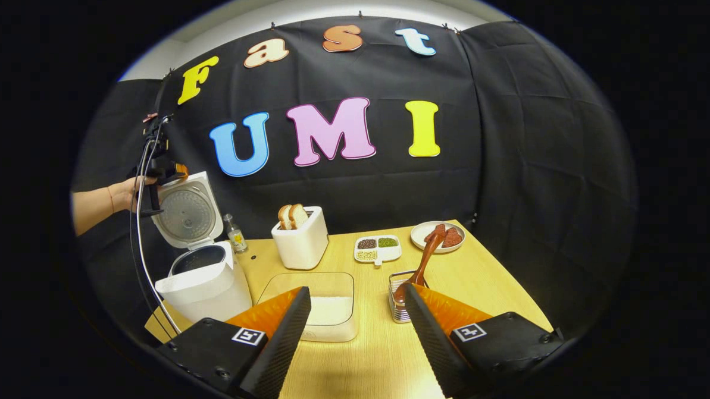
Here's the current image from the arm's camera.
In this image, the depth of pixel 297,85 is roughly 69 cm.
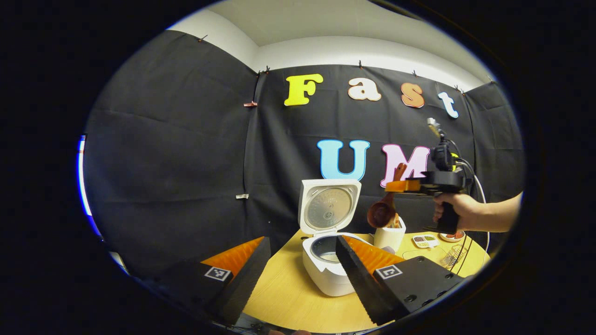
In this image, the depth of pixel 257,128 is roughly 104 cm.
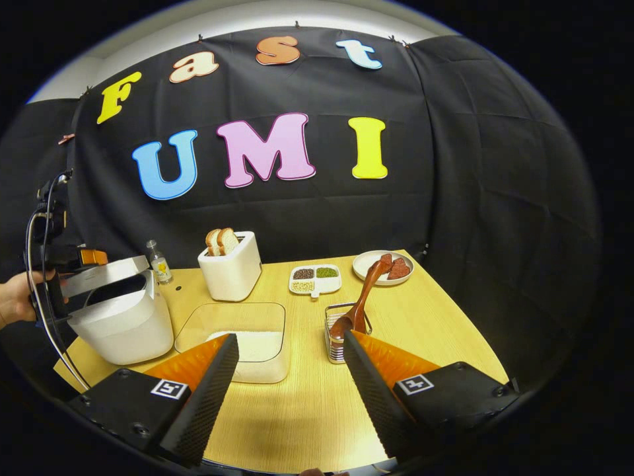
In this image, the depth of pixel 333,180 is roughly 82 cm.
